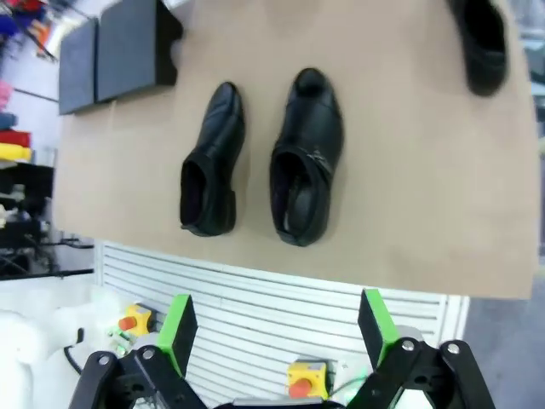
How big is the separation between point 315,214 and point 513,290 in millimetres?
322

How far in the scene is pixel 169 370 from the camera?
0.289 feet

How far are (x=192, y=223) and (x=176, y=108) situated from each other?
0.29 m

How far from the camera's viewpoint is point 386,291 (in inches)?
21.72

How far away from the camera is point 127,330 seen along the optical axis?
718 millimetres

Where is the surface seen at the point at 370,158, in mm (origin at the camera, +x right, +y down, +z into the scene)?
(145, -76, 443)

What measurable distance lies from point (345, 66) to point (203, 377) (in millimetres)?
784

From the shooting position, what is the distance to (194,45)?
1.935 ft

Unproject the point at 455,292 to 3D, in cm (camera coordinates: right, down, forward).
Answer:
(26.3, 12.0, 38.5)

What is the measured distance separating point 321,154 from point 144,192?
41.3cm

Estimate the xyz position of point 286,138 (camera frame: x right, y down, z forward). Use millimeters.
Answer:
(17, -97, 414)

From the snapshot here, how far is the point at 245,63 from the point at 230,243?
0.33 m

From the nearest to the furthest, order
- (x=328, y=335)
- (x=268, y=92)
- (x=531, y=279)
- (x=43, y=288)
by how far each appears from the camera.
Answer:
(x=531, y=279) < (x=268, y=92) < (x=328, y=335) < (x=43, y=288)

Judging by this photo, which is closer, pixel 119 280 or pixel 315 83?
pixel 315 83

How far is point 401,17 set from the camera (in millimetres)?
417

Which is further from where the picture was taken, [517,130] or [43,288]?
[43,288]

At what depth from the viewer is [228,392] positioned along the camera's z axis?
2.276ft

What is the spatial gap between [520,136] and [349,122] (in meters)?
0.27

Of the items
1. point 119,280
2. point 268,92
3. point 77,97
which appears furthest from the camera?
point 119,280

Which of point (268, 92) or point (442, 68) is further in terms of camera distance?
point (268, 92)

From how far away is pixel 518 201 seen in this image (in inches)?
13.71

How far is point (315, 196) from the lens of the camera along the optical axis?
40.0 cm

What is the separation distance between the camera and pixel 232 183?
0.54 m
